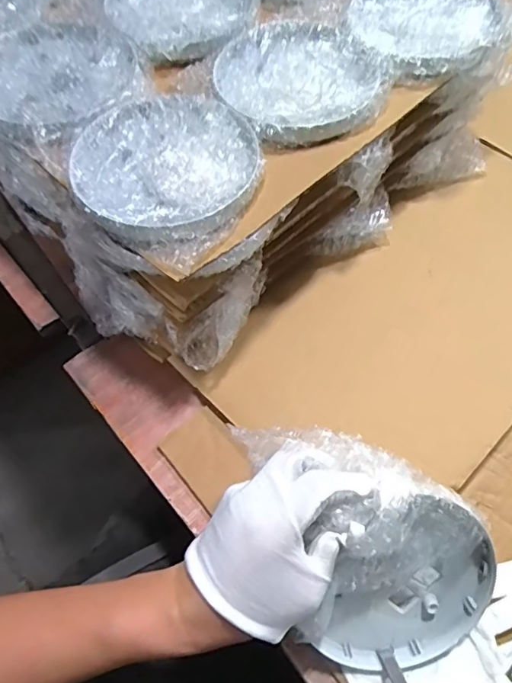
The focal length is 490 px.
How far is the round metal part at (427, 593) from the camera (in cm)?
32.5
